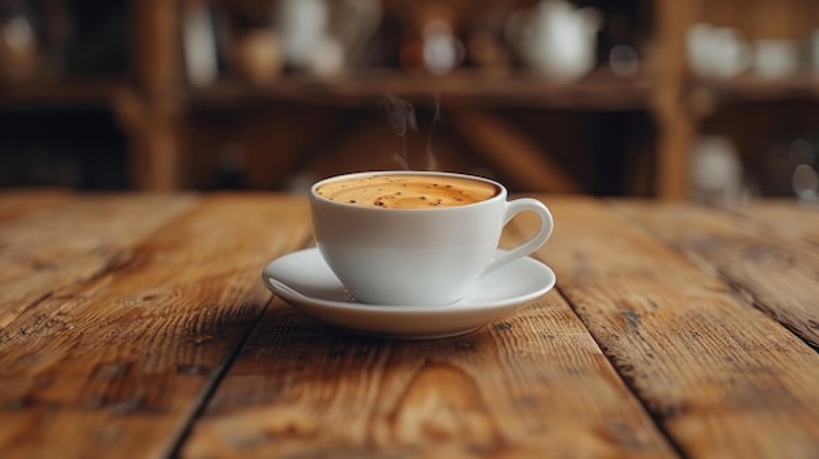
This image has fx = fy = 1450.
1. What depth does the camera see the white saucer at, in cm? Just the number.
69.7
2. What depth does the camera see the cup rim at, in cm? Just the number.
79.2
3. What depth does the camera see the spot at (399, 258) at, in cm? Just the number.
72.9
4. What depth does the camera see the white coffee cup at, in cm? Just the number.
72.6
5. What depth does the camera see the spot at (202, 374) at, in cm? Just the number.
67.5
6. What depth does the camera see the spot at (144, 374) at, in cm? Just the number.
67.4
